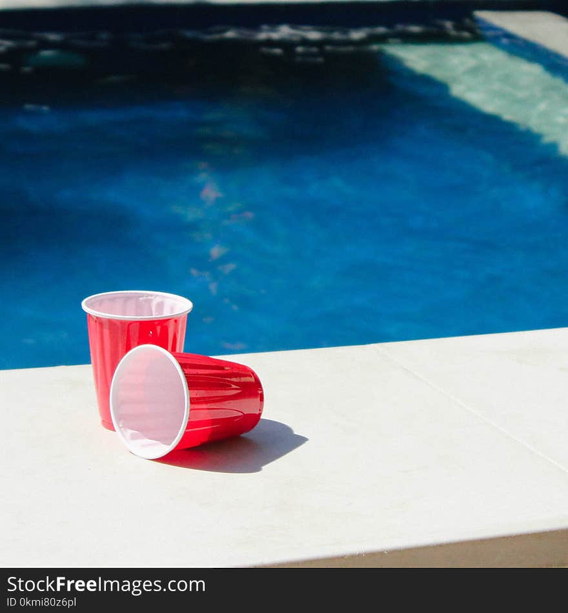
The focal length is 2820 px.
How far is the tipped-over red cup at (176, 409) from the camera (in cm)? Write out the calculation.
Edge pixels: (109, 402), (263, 402)
Actual size ≈ 13.1 cm
Size in pixels = 263 - 109 = 154 px
Depth = focal length × actual size / size in pixels = 2820 × 13.1 / 154 = 239.9 cm
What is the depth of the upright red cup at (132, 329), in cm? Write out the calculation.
Edge pixels: (114, 291), (114, 430)
Actual size ≈ 11.9 cm
Size in pixels = 430 - 291 = 139 px
Depth = focal length × actual size / size in pixels = 2820 × 11.9 / 139 = 241.4 cm
